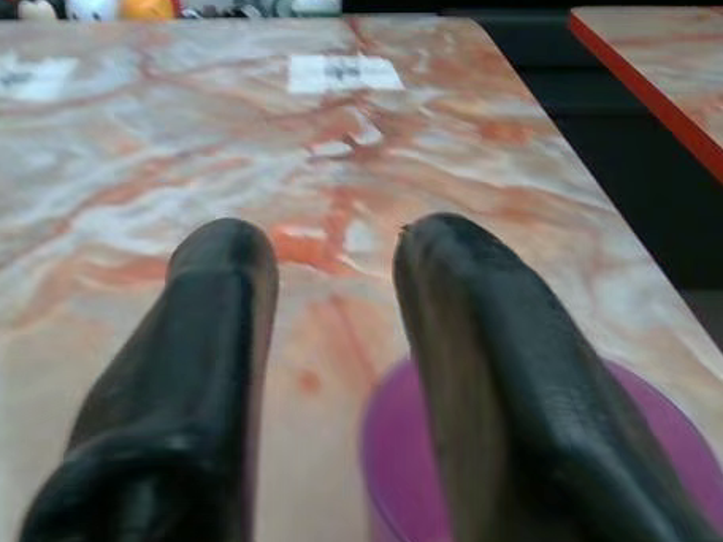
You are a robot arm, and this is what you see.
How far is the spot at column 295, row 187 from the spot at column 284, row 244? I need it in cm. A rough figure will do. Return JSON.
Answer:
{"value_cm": 7}
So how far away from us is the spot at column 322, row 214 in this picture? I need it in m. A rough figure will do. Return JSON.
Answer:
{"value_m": 0.38}
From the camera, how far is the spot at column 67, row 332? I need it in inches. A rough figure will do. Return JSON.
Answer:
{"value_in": 11}
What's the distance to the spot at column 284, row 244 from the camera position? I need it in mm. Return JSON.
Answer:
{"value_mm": 355}
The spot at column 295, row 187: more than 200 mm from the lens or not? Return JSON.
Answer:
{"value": true}
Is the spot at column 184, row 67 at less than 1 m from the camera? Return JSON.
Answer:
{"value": true}
